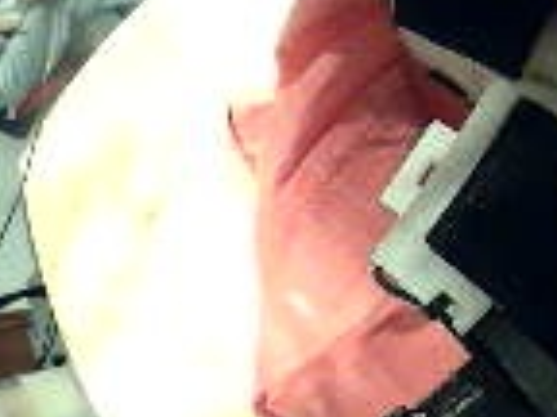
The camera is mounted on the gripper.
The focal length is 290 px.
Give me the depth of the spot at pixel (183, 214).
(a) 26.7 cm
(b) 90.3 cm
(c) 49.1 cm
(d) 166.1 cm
a
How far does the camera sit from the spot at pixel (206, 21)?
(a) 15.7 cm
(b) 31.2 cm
b
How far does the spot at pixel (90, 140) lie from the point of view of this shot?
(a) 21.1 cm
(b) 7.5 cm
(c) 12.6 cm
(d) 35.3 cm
d
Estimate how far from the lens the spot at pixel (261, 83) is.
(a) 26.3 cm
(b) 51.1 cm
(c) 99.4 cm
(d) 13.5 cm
a
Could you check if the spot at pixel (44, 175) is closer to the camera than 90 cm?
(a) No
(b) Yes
b
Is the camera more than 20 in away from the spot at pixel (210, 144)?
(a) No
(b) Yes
a
